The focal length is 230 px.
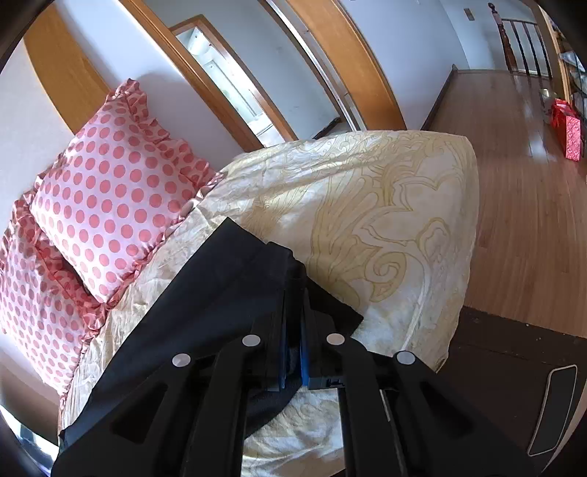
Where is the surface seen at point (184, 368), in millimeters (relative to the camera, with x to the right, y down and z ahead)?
(-36, 43, 60)

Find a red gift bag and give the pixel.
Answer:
(568,132)

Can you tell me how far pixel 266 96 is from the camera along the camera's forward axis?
6.915 feet

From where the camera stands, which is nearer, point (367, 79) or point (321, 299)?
point (321, 299)

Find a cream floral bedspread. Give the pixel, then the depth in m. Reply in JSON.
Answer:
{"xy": [386, 205], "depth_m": 0.145}

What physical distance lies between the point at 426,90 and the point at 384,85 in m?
0.82

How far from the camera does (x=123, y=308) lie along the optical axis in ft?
1.05

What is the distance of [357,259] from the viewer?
5.08 inches

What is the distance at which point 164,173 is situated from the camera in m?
0.40

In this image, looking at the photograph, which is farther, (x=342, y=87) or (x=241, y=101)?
(x=241, y=101)

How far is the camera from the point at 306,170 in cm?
24.8

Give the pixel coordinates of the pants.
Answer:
[220,300]

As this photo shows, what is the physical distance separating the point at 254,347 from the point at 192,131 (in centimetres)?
64.1

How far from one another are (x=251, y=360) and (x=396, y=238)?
0.10 meters

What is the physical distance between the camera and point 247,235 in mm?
211

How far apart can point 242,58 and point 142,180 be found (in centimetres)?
232.3

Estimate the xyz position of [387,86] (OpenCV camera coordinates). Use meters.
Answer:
(0.588, -0.957, 1.096)

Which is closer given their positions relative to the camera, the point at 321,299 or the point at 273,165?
the point at 321,299

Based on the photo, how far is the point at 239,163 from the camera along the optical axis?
42.8 centimetres

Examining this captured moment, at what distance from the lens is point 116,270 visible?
372 mm
